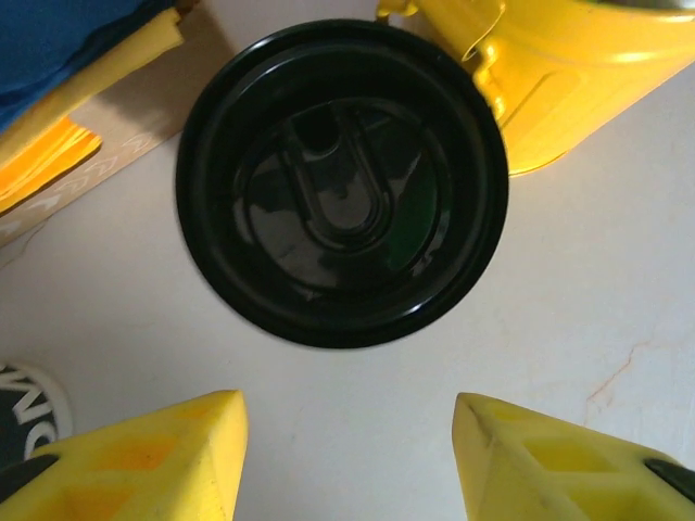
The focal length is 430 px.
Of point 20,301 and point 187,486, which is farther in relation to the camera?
point 20,301

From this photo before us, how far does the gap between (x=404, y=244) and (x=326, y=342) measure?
0.124ft

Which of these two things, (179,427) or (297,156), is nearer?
(179,427)

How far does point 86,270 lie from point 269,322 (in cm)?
13.1

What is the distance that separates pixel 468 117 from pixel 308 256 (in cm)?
6.0

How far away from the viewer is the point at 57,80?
13.8cm

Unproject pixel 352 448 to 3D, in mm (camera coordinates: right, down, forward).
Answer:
(3, 82, 185)

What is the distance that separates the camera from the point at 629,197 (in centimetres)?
18.5

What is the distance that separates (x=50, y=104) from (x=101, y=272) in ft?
0.266

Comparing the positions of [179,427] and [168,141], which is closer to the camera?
[179,427]

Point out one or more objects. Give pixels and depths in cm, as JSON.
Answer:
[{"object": "yellow utensil cup", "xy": [565, 76], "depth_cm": 9.5}]

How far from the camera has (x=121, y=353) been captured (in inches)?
7.61

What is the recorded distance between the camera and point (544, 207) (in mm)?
186

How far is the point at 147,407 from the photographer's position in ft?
0.627

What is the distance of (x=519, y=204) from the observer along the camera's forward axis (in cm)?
18.7

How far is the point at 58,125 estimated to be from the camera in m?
0.147

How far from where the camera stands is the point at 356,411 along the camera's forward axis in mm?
186

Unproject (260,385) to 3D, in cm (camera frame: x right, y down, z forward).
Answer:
(-3.8, 5.5, 18.9)
